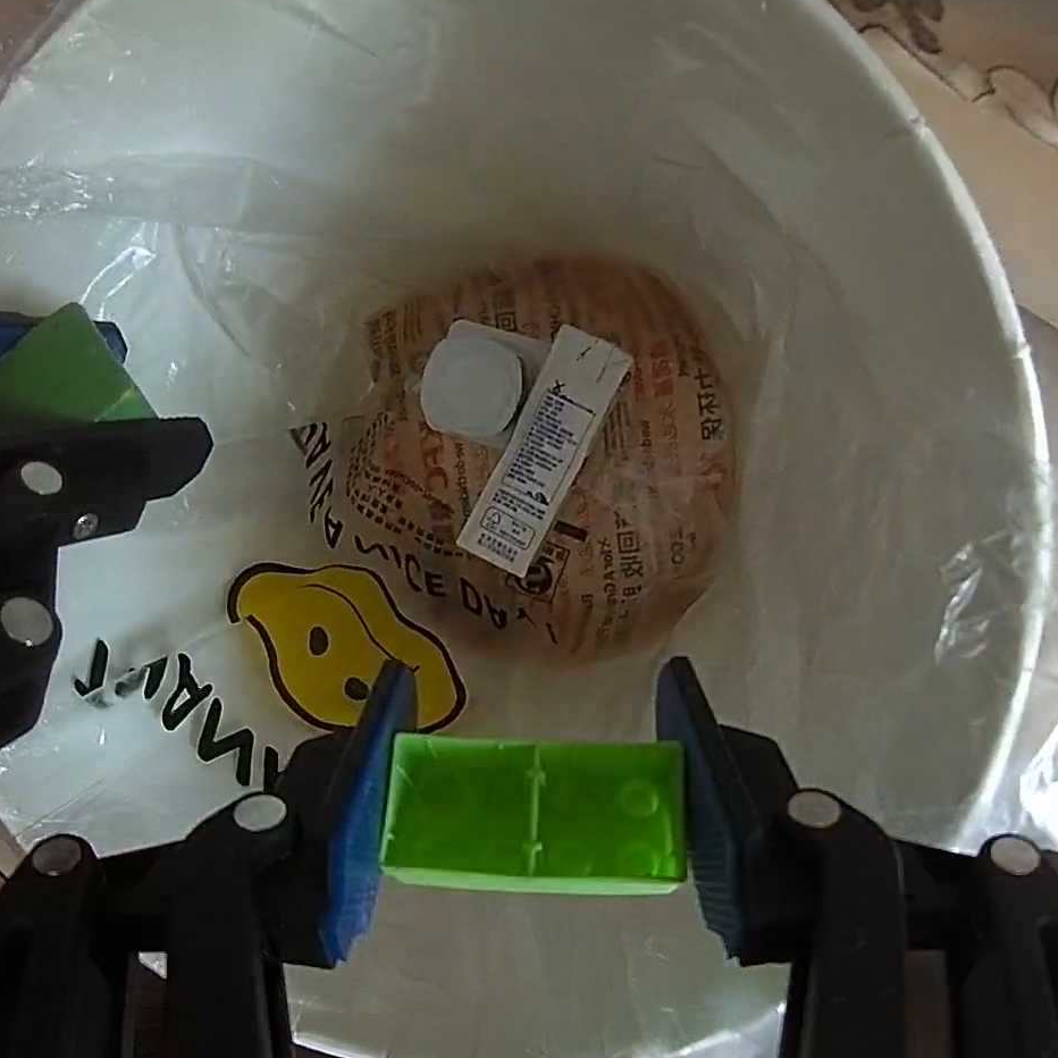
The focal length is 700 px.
(1) Who's closer to the camera, the dark green block or the white paper sachet? Return JSON.
Solution: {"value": "dark green block"}
(2) What depth would a depth sensor at the camera report for the printed brown wrapper? Answer in m. Return JSON.
Solution: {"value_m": 0.359}
(3) In this picture, how far from the camera is the bright green toy brick? Answer in m. Return JSON.
Solution: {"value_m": 0.091}
(4) Say how far the small white cup lid seen at (469, 388) is from the printed brown wrapper seen at (656, 473). Answer in m. Return JSON.
Solution: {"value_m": 0.108}
(5) Give me the range from the camera to the white trash bin. Answer in m. Return JSON.
Solution: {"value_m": 0.105}
